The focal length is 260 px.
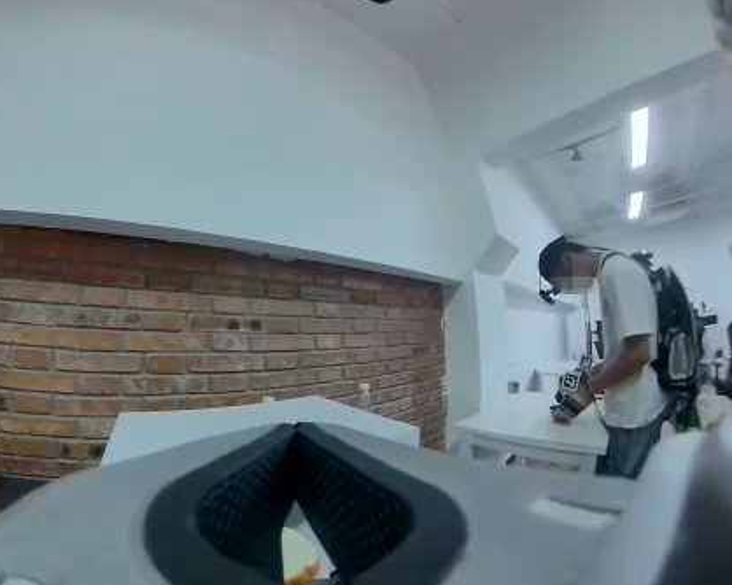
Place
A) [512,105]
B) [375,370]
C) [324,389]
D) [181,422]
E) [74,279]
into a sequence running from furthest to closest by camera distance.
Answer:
1. [512,105]
2. [375,370]
3. [324,389]
4. [74,279]
5. [181,422]

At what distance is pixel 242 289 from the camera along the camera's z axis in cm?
74.0

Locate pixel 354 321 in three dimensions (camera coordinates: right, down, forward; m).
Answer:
(-0.042, 0.112, 1.028)

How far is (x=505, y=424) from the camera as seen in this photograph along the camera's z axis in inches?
39.75

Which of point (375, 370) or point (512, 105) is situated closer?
point (375, 370)

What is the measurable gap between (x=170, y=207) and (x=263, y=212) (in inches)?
9.95

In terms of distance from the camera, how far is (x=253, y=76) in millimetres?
728

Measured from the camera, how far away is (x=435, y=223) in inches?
51.33

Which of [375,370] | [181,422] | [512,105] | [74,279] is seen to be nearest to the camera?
[181,422]

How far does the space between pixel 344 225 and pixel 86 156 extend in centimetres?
77.9

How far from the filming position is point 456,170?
1.470 metres

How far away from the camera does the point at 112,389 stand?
1.459 feet

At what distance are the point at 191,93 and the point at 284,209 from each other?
47.5cm

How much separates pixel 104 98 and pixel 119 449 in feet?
2.798

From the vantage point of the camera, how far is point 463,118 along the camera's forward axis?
1.510 m

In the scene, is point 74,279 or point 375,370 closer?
point 74,279

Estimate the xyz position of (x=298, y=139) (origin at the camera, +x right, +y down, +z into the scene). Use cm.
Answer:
(-20.9, -53.2, 81.5)

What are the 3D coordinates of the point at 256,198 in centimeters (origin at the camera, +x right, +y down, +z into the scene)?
(-29.8, -27.0, 67.4)

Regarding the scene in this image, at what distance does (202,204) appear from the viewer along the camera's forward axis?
56.5cm

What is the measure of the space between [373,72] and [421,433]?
191.7cm

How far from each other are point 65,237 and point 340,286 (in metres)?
0.912

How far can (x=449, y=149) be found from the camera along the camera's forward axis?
1526mm

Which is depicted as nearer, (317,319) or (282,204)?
(282,204)
